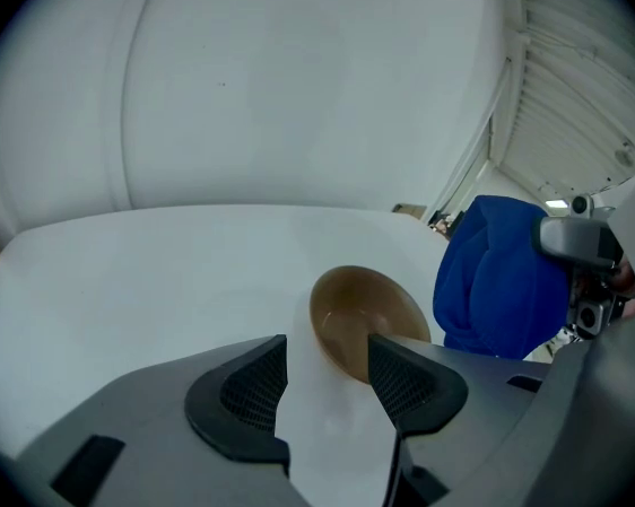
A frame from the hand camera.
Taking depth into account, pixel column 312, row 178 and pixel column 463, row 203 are 476.7 cm apart.
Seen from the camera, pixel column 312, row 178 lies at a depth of 46.0 cm.
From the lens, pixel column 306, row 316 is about 20.7 cm away.
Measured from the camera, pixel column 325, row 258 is 29.5 cm away.
